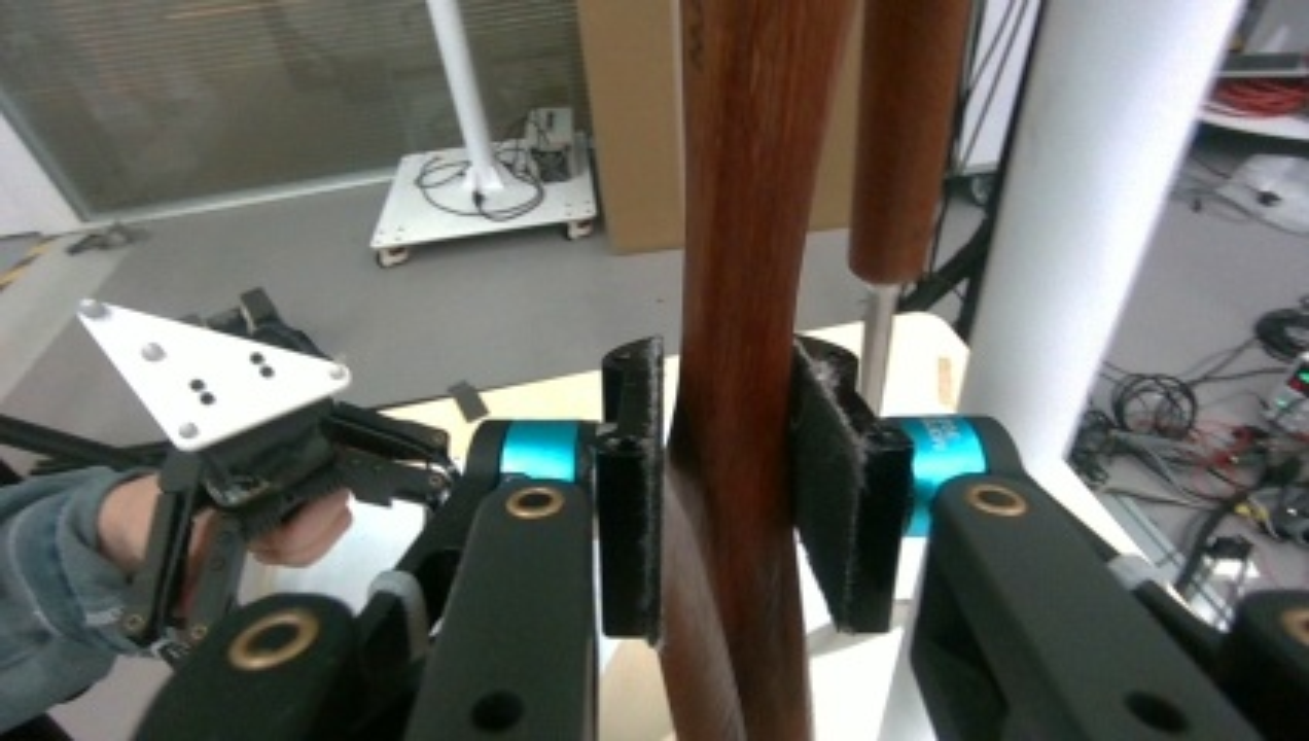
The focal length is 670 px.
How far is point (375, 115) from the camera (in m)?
2.373
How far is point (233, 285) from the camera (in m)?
2.004
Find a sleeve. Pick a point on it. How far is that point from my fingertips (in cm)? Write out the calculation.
Where the fingertips would meet: pixel (707, 408), depth ≈ 11.2 cm
Sleeve: pixel (60, 585), depth ≈ 33.8 cm
Ahead = object depth - fingertip depth = 33.8 - 11.2 = 22.6 cm
Right of the fingertips ≈ -31.0 cm
Down from the fingertips ≈ 10.3 cm
Straight-line distance = √(ahead² + right² + down²) = √(22.6² + (-31.0)² + 10.3²) = 39.7 cm
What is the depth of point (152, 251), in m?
2.212
